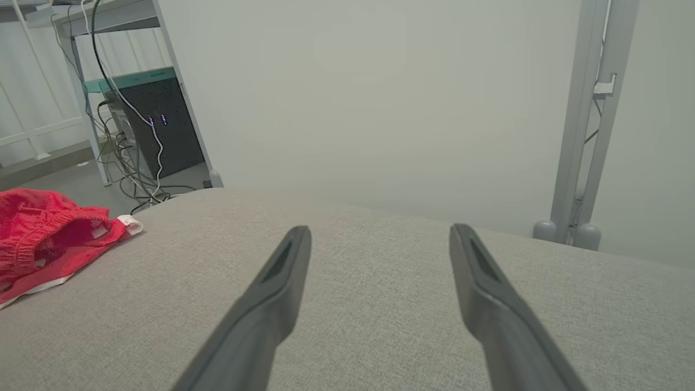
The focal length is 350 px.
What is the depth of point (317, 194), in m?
0.92
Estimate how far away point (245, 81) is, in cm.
86.6
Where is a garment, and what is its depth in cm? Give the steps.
Position in the image: (27, 243)
Endpoints: (9, 190), (50, 288)
Size in the image = √((50 - 9)² + (288 - 190)²) = 106 px
Real size ≈ 12.0 cm
Distance = focal length × real size / size in the image = 350 × 12.0 / 106 = 39.6 cm
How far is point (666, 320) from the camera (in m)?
0.27
